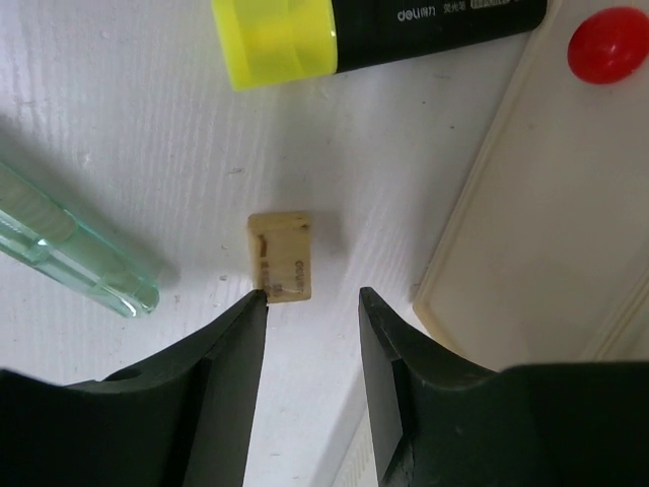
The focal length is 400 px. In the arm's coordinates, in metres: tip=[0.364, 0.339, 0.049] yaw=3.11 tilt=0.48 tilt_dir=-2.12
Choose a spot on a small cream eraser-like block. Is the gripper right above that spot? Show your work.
Small cream eraser-like block: at (278, 235)
Going straight down, the gripper lands at: (308, 287)
Gap right in the picture ~ -0.011 m
Gap up in the picture ~ 0.023 m
Picture right, in the arm's axes = (cos(yaw), sin(yaw)) = (cos(3.11), sin(3.11)) = (-1.000, 0.032)
Picture up, in the arm's axes = (-sin(yaw), cos(yaw)) = (-0.032, -1.000)
Move = gap right * picture right + gap up * picture up = -0.011 * (-1.000, 0.032) + 0.023 * (-0.032, -1.000) = (0.010, -0.023) m
New position = tip + move = (0.364, 0.339) + (0.010, -0.023) = (0.374, 0.316) m
Length of the move = sqrt(0.010**2 + (-0.023)**2) = 0.025 m
Lined up (within 0.02 m)? 0.025 >= 0.02, so no
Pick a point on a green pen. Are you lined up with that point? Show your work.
Green pen: at (42, 233)
Going straight down, the gripper lands at: (308, 287)
Gap right in the picture ~ -0.081 m
Gap up in the picture ~ 0.036 m
Picture right, in the arm's axes = (cos(yaw), sin(yaw)) = (cos(3.11), sin(3.11)) = (-1.000, 0.032)
Picture up, in the arm's axes = (-sin(yaw), cos(yaw)) = (-0.032, -1.000)
Move = gap right * picture right + gap up * picture up = -0.081 * (-1.000, 0.032) + 0.036 * (-0.032, -1.000) = (0.080, -0.039) m
New position = tip + move = (0.364, 0.339) + (0.080, -0.039) = (0.444, 0.300) m
Length of the move = sqrt(0.080**2 + (-0.039)**2) = 0.089 m
Lined up (within 0.02 m)? 0.089 >= 0.02, so no
